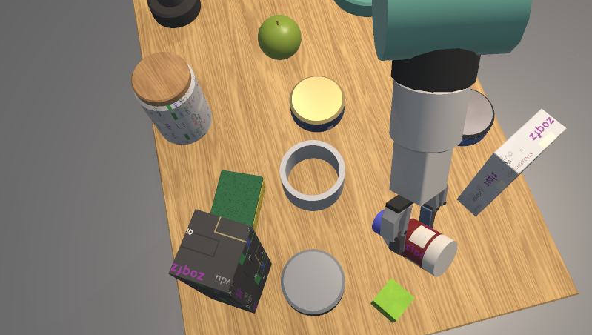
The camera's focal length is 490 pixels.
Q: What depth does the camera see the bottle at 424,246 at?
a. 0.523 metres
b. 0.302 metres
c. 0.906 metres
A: a
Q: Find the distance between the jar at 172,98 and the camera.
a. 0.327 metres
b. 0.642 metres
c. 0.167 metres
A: b
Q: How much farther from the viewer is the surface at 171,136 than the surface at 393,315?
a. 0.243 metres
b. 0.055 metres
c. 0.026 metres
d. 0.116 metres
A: d
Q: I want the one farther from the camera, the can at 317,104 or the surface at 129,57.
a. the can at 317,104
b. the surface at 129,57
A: b
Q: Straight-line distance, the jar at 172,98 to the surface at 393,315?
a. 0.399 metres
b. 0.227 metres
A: a
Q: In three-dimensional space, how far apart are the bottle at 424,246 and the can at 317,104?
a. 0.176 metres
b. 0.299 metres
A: b
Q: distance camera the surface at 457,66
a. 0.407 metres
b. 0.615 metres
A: a
